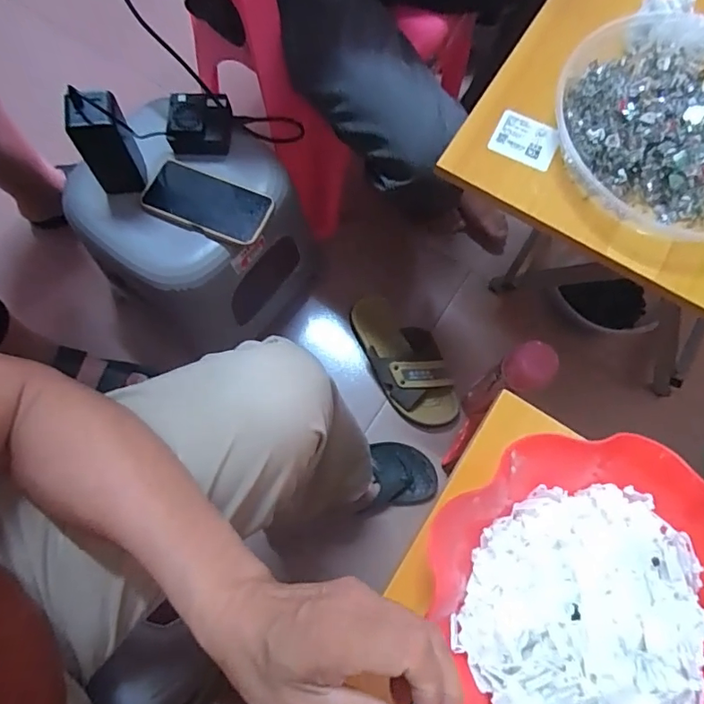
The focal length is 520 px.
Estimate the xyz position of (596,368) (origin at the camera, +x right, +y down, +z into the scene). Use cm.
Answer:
(45.0, 3.1, 95.2)

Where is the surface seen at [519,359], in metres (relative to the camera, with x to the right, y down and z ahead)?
(0.216, 0.010, 0.664)

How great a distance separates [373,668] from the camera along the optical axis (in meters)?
0.252

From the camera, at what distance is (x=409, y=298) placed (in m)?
1.009

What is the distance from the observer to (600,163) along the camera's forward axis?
472mm

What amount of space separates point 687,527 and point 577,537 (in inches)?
2.91

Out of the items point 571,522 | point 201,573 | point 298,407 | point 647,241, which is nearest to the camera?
point 201,573

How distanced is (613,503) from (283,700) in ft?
0.821

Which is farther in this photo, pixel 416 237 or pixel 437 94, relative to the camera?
pixel 416 237

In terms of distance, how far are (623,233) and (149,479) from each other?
1.451 feet

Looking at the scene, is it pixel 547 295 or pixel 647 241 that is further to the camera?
pixel 547 295

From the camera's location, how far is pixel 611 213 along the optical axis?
467mm

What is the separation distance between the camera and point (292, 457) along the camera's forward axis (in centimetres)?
40.9

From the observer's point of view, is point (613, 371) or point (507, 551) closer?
point (507, 551)

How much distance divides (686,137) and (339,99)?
363 mm

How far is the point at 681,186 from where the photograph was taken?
0.464 meters

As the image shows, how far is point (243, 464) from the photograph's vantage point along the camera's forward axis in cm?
39.4

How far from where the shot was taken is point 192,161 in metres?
0.706

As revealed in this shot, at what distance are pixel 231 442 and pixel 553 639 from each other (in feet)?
0.847

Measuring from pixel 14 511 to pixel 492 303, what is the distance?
0.811 metres

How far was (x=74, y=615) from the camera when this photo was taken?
1.380 ft

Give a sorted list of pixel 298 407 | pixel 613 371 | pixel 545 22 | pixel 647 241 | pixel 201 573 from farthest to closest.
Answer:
1. pixel 613 371
2. pixel 545 22
3. pixel 647 241
4. pixel 298 407
5. pixel 201 573

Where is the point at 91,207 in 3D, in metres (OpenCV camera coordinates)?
(-0.342, -0.190, 0.680)
